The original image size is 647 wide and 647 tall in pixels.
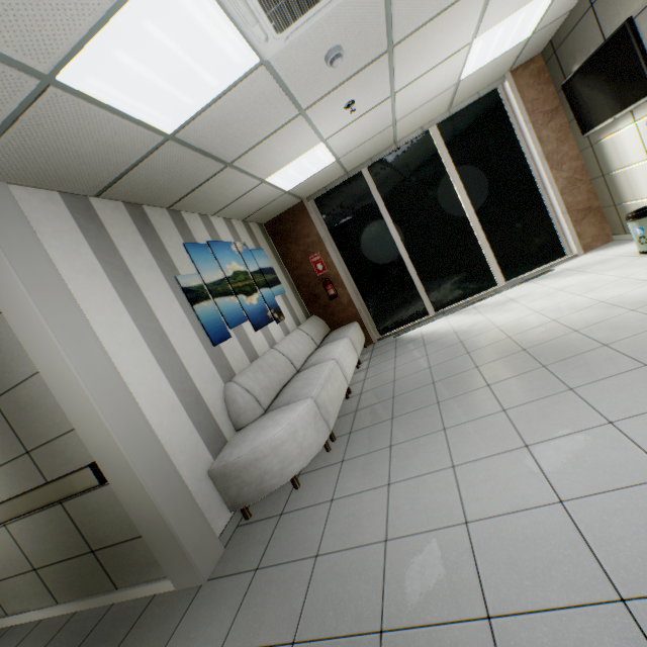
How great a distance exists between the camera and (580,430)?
6.82ft

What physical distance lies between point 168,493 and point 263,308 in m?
3.11

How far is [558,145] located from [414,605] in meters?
6.76

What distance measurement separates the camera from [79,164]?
2.54 meters

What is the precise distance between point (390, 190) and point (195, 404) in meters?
5.30

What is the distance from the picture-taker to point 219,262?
4574 millimetres

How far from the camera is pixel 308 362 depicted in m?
4.96

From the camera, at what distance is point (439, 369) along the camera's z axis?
401 centimetres

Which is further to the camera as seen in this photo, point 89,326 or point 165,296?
point 165,296

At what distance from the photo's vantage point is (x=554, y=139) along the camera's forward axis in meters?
5.40

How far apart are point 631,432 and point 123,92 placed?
379 cm

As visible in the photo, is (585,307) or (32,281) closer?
(32,281)

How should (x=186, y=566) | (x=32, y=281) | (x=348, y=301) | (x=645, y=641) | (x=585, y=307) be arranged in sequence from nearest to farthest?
(x=645, y=641)
(x=32, y=281)
(x=186, y=566)
(x=585, y=307)
(x=348, y=301)

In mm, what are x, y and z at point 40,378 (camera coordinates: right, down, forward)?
(-2064, 402, 2363)

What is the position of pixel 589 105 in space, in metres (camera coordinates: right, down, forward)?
(3.72, -3.04, 4.52)

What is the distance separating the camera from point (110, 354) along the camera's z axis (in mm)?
2555

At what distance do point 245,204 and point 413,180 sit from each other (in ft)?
10.7

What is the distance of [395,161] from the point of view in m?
6.17

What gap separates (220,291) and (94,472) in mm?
2451

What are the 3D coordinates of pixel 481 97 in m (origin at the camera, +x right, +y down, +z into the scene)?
(2.76, -3.94, 5.64)

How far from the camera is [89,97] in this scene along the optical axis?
6.73ft

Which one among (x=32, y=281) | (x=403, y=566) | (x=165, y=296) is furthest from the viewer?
(x=165, y=296)

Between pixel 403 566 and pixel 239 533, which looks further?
pixel 239 533
